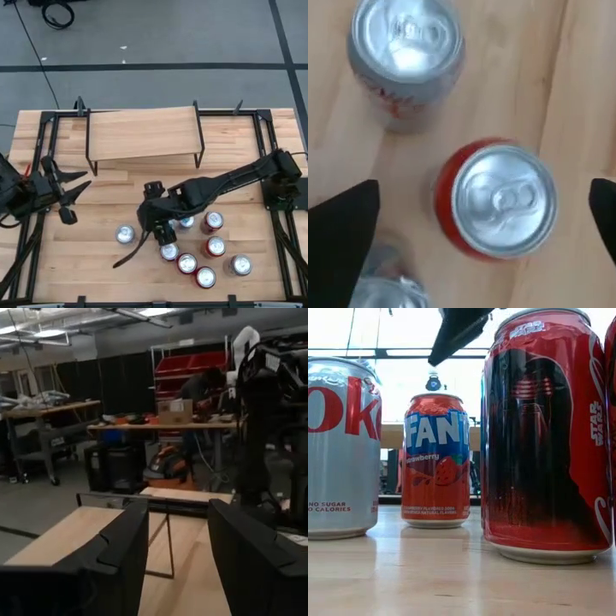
In the wrist camera view, aligning the jaws with the silver Diet Coke can near (405, 43) takes a move of 3.6 cm left and 4.5 cm up.
To point straight at the red Fanta can near (501, 201), the robot's hand shifts in its camera picture down.
The arm's lateral step to align the jaws with the red Fanta can near (501, 201) is 0.9 cm right.
The approach depth from the fingertips to the red Fanta can near (501, 201) is about 2.8 cm.
